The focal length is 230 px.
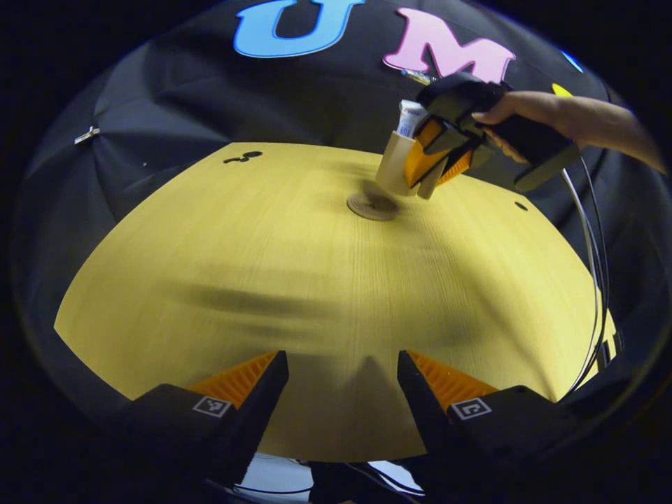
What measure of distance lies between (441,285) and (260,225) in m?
0.27

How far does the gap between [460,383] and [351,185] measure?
42.3 centimetres

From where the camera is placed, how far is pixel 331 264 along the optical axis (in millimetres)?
270

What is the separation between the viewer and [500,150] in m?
0.48

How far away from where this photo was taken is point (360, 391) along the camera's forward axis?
0.15 m

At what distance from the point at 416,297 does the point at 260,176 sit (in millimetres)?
392

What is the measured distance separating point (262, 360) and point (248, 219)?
9.83 inches

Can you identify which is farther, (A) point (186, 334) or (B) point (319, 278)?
(B) point (319, 278)

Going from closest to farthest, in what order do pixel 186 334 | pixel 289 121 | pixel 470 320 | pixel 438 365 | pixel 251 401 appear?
pixel 251 401 < pixel 438 365 < pixel 186 334 < pixel 470 320 < pixel 289 121

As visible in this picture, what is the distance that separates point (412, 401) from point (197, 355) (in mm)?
184

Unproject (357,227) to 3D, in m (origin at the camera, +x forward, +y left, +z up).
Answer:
(0.336, -0.032, 0.043)

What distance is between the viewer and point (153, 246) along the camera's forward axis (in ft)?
0.81

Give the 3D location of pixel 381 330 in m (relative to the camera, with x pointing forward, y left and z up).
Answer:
(0.207, -0.045, -0.089)

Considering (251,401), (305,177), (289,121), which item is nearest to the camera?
(251,401)

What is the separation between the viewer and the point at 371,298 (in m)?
0.24

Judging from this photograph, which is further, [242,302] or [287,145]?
[287,145]

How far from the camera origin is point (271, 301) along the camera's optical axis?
0.719ft

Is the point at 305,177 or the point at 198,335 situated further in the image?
the point at 305,177

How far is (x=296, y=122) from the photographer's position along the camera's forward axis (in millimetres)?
544

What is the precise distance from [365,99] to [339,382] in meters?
0.66

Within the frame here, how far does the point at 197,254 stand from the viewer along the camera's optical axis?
0.819 feet

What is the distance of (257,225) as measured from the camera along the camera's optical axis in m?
0.31

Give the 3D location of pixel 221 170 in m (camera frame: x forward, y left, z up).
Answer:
(0.438, 0.265, 0.214)
